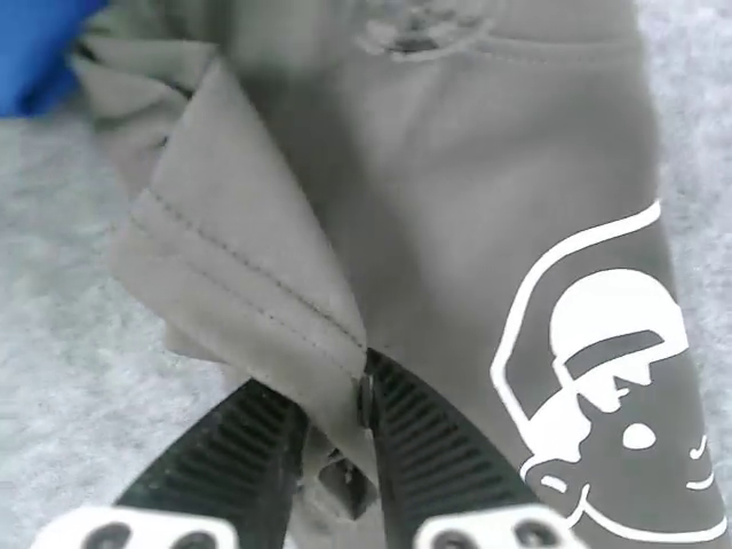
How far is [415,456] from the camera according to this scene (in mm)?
93

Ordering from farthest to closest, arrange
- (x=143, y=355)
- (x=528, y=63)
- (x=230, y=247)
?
1. (x=143, y=355)
2. (x=528, y=63)
3. (x=230, y=247)

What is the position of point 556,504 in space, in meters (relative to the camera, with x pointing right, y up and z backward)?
(0.060, -0.077, -0.174)

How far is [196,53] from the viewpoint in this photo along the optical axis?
125 mm

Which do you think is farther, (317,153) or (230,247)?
(317,153)

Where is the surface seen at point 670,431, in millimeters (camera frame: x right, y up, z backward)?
(95, -51, -168)

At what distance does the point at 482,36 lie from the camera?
0.138 meters

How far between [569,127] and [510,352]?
68mm

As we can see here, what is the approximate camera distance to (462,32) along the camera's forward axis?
0.139 metres

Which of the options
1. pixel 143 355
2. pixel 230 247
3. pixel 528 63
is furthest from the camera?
pixel 143 355

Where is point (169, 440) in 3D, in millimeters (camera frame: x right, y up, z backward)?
(-72, -58, -181)

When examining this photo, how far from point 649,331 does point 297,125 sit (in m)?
0.121

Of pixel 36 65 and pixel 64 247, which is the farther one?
pixel 64 247

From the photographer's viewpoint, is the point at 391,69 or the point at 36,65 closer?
the point at 36,65

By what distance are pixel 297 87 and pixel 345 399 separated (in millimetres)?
86

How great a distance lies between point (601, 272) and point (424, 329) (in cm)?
5.5

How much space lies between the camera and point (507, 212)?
147 mm

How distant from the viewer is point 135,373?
6.72 inches

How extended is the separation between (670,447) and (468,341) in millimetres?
77

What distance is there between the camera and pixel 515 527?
0.074 m

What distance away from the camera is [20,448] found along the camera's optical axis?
179mm

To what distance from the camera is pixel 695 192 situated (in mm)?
159

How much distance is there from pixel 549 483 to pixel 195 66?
0.164 meters
